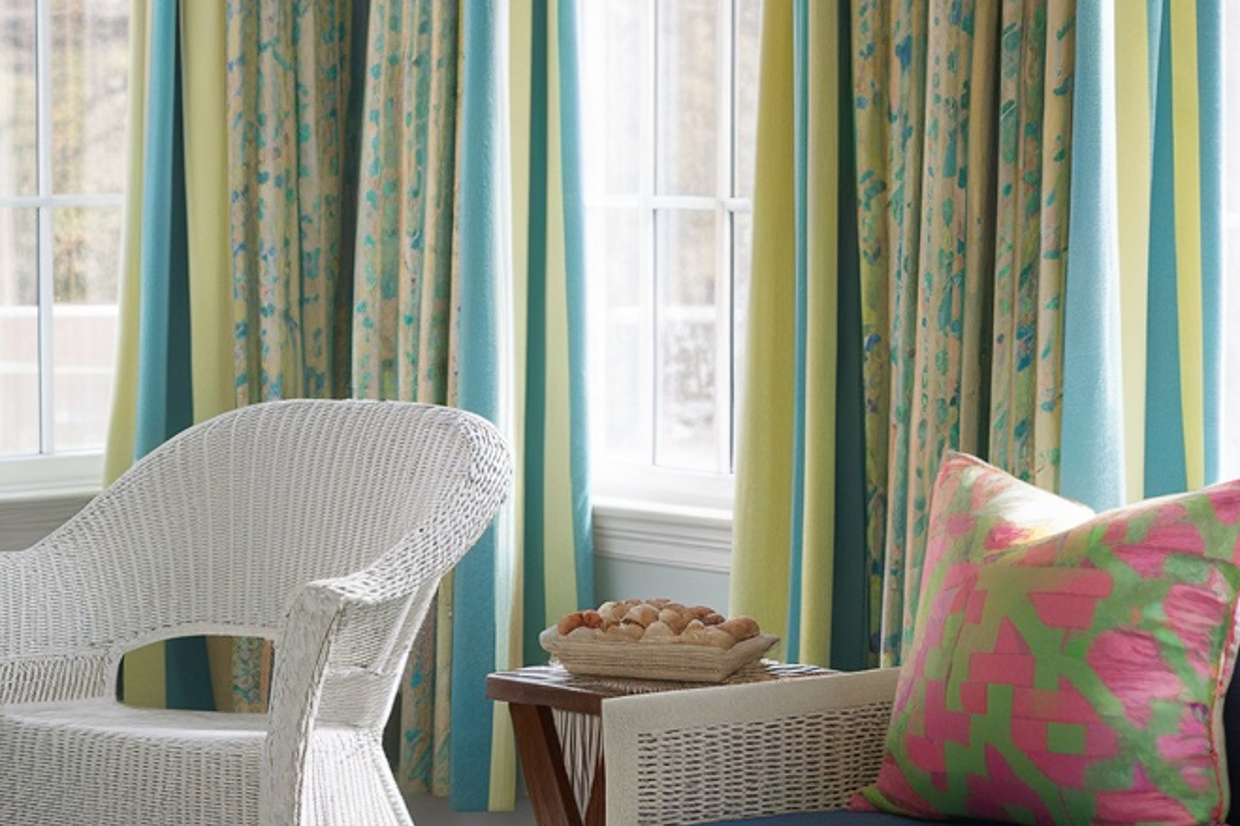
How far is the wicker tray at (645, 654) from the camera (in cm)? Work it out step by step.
Opposite edges: (542, 646), (772, 651)
Real size ≈ 29.6 cm
Apparent size = √((772 − 542)² + (651 − 646)²) = 230 px
Focal length ≈ 2730 px
Distance from the camera = focal length × real size / apparent size = 2730 × 29.6 / 230 = 351.3 cm
